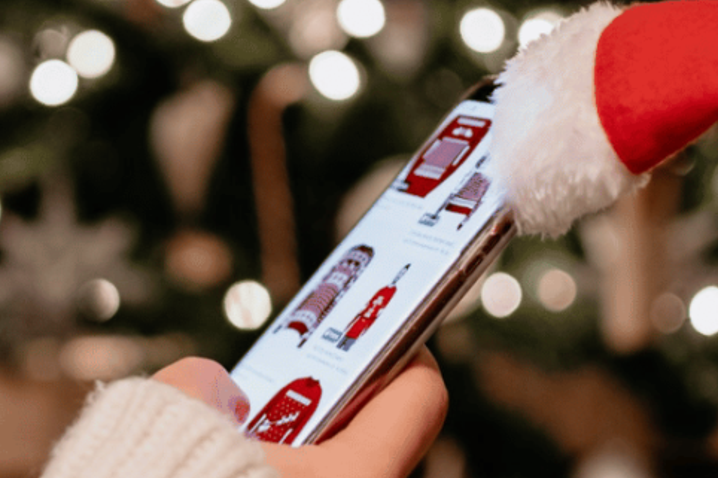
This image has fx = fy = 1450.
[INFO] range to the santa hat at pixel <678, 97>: 38.0 cm
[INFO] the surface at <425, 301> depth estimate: 44.6 cm
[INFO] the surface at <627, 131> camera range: 38.6 cm
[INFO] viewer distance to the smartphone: 46.9 cm
